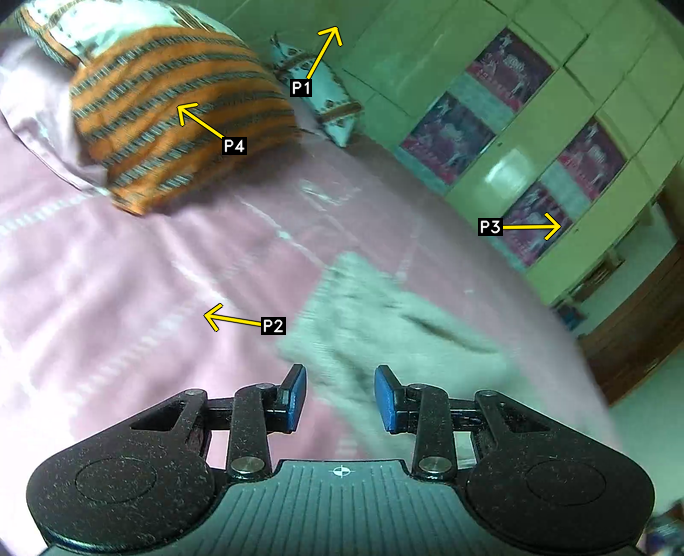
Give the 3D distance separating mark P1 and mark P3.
167 cm

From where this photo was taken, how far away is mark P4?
22 cm

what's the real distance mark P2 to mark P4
19 cm

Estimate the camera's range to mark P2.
20 cm

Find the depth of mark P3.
164 cm

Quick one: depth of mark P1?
106 cm

